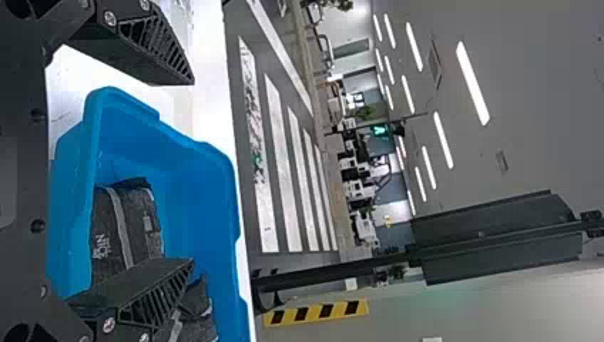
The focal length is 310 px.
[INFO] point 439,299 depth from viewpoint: 6.8 feet.
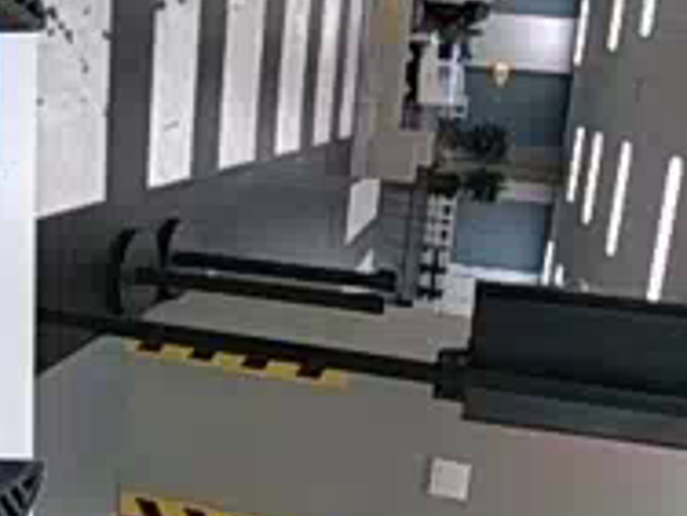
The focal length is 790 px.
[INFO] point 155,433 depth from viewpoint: 9.1 feet.
